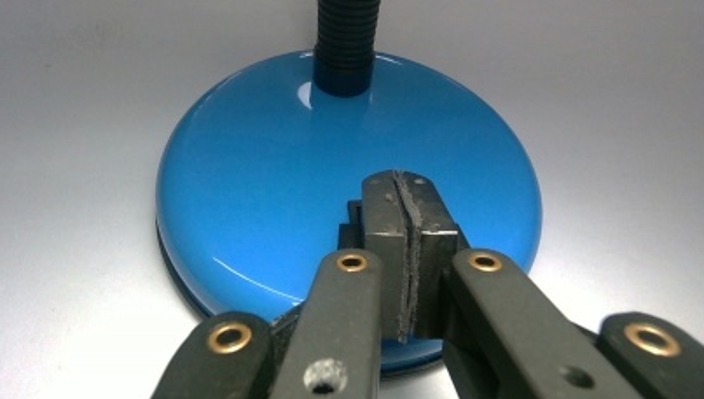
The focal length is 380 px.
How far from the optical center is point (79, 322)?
0.113m

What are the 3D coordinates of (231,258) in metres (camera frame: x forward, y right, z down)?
(0.108, -0.034, 0.017)

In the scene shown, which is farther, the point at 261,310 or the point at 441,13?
the point at 441,13

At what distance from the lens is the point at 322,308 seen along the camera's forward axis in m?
0.060

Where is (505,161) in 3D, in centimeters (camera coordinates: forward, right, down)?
(13.9, 5.7, -1.4)

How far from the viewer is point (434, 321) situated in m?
0.080

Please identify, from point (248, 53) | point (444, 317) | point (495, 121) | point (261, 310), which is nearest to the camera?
point (444, 317)

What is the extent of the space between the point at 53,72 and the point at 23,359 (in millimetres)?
140

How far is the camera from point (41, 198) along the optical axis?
13.8 centimetres

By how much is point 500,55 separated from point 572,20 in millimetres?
87

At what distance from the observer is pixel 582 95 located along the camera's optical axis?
0.211m

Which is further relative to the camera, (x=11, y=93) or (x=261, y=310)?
(x=11, y=93)

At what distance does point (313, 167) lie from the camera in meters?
0.129

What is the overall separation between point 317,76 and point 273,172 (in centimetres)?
4.9

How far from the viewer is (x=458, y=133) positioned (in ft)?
0.475

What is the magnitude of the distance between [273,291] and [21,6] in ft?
0.785

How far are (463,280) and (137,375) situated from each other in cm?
9.5

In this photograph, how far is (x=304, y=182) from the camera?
0.124 meters

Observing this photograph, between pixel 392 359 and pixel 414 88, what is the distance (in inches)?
4.31

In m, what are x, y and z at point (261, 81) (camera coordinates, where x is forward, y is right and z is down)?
(0.152, -0.036, -0.047)

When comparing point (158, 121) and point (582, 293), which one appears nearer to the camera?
point (582, 293)

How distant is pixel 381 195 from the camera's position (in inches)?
3.66

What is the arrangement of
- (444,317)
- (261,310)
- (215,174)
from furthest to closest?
1. (215,174)
2. (261,310)
3. (444,317)
